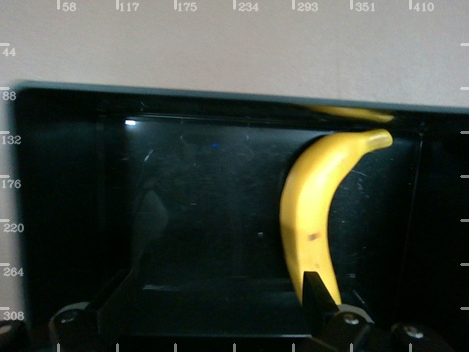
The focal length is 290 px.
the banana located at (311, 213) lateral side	right
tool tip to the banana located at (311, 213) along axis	2.6 inches
